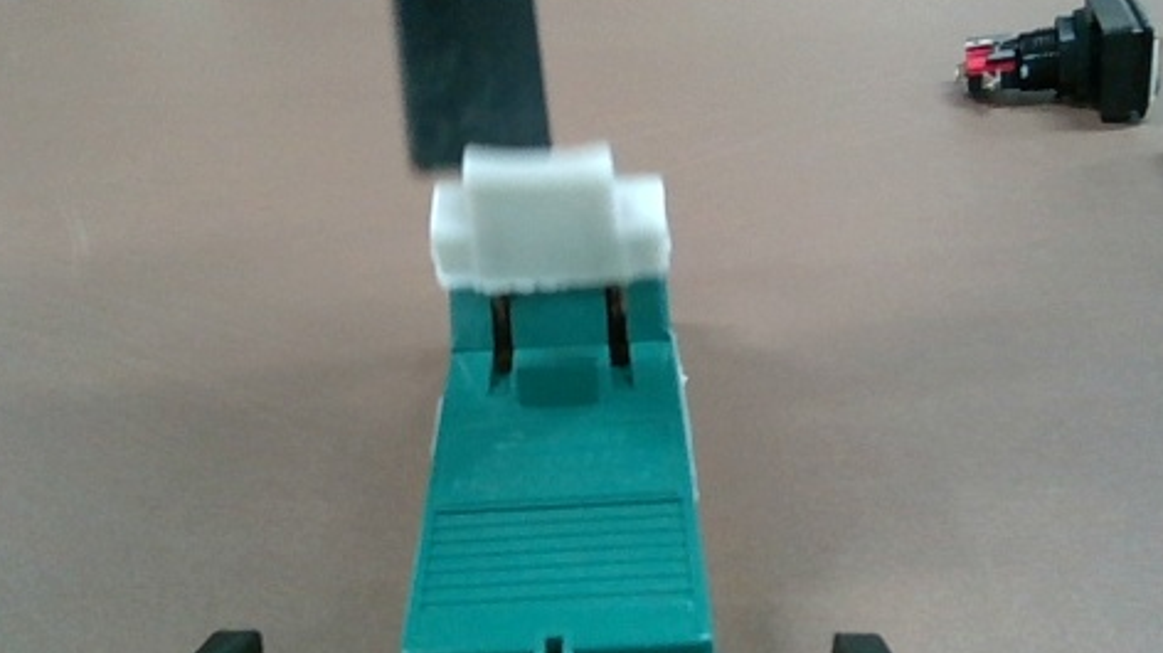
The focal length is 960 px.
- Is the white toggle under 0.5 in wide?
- No
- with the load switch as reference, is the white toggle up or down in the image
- Up
